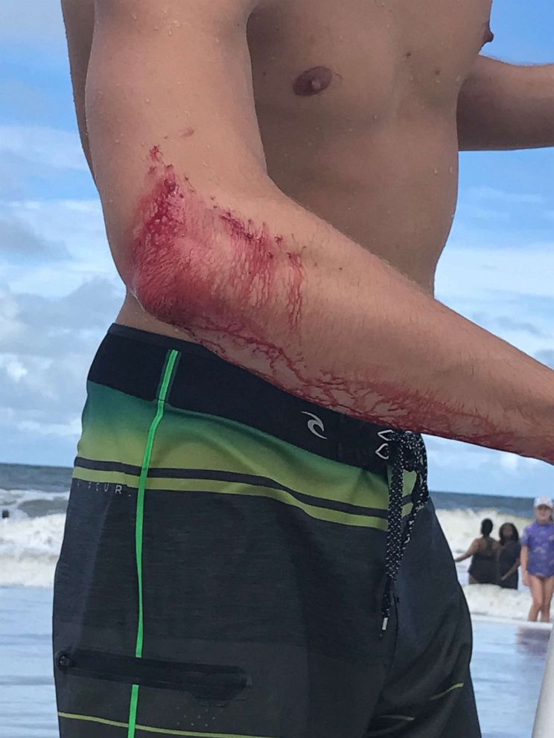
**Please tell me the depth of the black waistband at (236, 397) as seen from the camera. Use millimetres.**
1321 millimetres

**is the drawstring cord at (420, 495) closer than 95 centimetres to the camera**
no

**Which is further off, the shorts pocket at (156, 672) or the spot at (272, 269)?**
the shorts pocket at (156, 672)

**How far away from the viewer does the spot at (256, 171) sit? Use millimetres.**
1103 millimetres

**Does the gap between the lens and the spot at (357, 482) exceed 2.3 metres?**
no

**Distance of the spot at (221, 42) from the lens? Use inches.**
44.6 inches

